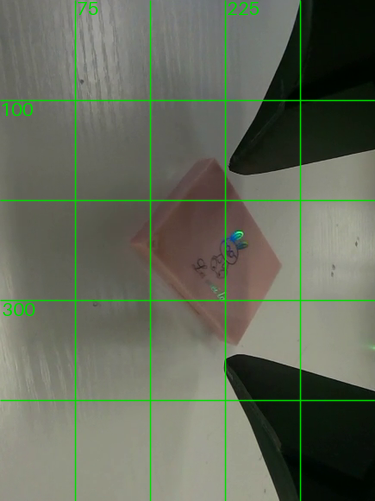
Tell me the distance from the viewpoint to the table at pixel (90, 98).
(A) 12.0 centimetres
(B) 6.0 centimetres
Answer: A
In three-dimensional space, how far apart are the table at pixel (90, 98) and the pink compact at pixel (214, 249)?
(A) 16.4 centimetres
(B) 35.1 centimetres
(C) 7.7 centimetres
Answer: C
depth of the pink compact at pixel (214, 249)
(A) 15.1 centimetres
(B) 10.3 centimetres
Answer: A
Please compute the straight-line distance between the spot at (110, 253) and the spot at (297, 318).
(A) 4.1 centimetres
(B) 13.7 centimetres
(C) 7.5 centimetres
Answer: B
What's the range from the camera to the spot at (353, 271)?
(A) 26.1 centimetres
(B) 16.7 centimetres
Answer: A
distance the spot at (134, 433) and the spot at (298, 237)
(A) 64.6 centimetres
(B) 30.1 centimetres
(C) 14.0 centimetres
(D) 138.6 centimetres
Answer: C
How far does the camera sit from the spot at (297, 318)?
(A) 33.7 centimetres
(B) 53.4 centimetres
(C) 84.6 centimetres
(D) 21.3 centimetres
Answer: D
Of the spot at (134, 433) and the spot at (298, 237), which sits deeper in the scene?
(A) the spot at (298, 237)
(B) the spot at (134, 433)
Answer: A
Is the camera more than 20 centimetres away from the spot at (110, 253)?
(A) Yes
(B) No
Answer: B
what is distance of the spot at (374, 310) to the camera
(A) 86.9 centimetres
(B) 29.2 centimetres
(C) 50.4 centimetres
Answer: B
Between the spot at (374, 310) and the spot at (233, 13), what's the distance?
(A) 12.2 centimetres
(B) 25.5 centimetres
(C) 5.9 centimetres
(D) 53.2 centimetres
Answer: B
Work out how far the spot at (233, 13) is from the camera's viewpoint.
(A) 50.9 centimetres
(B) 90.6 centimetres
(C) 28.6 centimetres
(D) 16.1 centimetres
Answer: D
